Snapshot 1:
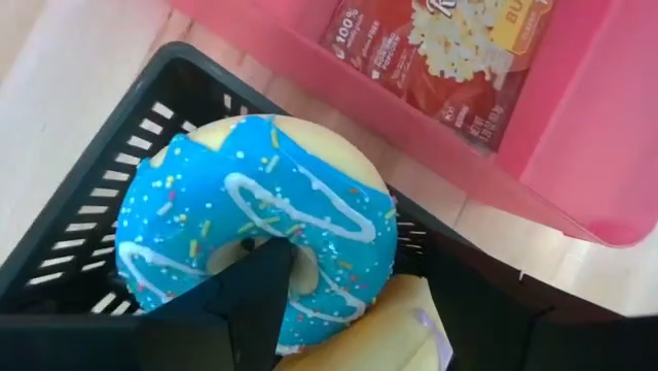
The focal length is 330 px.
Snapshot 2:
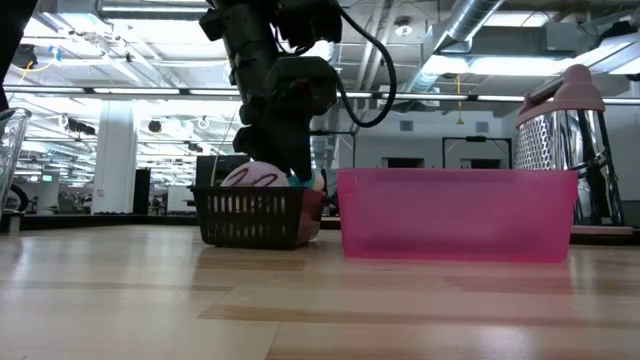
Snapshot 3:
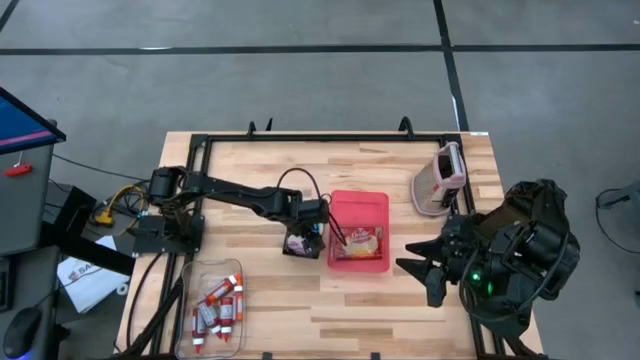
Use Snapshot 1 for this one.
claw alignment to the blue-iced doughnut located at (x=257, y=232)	Left: 3.0 centimeters, up: 1.4 centimeters
